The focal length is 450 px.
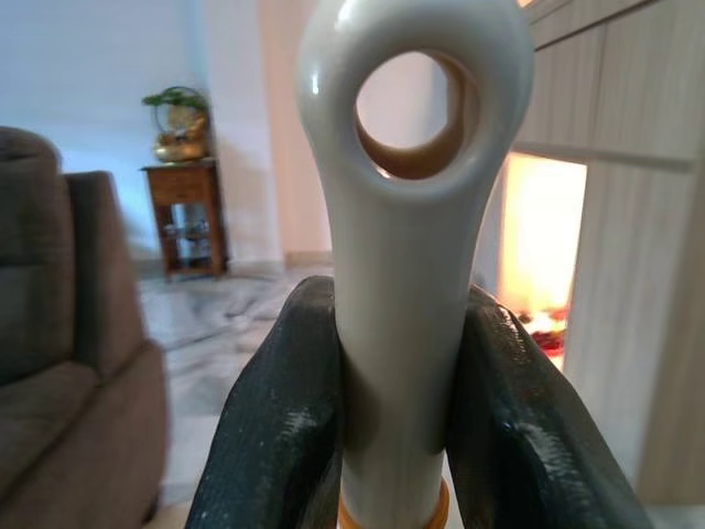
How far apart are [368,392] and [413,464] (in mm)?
21

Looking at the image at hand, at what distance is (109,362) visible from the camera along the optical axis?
0.851 metres

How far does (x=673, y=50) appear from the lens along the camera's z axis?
0.846 meters

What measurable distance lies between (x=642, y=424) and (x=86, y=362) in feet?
3.831

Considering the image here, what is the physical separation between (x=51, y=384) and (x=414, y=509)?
0.873 meters

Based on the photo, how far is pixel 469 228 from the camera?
0.064 meters

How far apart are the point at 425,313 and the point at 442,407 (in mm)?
21

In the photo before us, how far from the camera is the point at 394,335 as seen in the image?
6.5 cm

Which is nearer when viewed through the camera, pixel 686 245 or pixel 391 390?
pixel 391 390

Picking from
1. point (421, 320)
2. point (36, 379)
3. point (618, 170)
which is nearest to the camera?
point (421, 320)

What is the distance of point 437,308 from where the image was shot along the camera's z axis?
6.6 centimetres

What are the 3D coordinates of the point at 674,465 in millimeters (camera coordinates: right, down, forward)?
(727, 470, 1024)

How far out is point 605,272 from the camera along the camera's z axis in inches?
44.98

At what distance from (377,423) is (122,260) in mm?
963

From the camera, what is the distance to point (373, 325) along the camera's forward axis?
2.56 inches

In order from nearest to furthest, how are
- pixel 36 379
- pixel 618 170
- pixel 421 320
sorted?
pixel 421 320 < pixel 36 379 < pixel 618 170

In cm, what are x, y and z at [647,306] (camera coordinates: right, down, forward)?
(63.0, 10.1, 97.0)

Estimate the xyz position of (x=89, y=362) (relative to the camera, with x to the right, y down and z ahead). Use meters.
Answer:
(-0.492, 0.187, 0.820)

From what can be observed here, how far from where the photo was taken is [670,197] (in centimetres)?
87.4

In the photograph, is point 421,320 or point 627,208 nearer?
point 421,320

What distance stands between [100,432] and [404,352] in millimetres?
910

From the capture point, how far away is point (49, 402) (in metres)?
0.746
